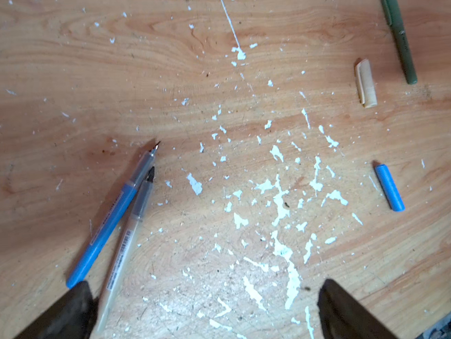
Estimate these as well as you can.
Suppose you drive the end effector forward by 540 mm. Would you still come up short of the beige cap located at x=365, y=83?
Nope
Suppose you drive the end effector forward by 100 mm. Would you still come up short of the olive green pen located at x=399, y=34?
Yep
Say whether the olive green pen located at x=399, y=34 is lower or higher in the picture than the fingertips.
Higher
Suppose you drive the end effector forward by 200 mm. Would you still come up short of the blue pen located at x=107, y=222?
Nope
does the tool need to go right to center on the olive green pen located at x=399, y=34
Yep
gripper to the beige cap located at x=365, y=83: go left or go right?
Right
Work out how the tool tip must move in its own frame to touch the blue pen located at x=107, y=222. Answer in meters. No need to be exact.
0.07 m to the left; 0.03 m down; 0.08 m forward
